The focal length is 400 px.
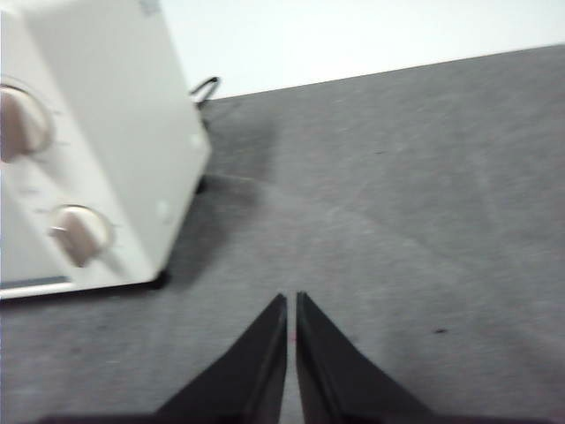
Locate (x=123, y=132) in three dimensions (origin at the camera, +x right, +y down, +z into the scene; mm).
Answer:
(-106, -50, 255)

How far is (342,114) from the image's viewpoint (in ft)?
1.756

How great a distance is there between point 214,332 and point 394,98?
0.413m

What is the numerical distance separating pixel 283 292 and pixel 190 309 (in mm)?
69

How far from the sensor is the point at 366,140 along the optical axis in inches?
18.04

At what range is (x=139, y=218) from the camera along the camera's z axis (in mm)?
262

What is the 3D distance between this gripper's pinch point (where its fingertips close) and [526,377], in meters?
0.155

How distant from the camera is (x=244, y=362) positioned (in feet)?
0.267

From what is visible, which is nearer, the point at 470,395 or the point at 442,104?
the point at 470,395

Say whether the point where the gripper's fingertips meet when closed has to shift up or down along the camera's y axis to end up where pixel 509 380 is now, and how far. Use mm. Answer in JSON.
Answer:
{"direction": "down", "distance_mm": 57}

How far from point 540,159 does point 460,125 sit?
0.337 ft

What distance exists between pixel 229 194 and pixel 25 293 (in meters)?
0.193

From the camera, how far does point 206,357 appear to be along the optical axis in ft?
0.825

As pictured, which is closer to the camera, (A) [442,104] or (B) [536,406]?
(B) [536,406]

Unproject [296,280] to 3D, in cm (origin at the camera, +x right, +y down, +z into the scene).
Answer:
(0.5, 5.1, 29.3)

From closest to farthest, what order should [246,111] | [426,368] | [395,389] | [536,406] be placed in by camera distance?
[395,389], [536,406], [426,368], [246,111]

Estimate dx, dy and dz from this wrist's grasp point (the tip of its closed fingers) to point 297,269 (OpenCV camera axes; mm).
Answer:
(5, 15, 178)

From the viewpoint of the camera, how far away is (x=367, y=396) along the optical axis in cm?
7.0

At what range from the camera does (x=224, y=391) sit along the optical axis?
72 millimetres

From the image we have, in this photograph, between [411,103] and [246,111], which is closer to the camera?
[411,103]

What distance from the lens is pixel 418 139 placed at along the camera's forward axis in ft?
1.433

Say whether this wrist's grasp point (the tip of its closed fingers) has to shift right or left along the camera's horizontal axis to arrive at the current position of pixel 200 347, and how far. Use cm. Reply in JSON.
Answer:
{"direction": "left", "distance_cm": 5.8}

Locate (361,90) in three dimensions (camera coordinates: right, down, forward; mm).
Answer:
(107, -180, 597)

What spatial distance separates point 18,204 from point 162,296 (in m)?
0.114

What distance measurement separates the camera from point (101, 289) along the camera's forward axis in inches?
12.74

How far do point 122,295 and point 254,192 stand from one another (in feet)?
0.524

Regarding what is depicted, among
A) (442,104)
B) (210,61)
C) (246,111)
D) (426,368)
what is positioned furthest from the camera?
(210,61)
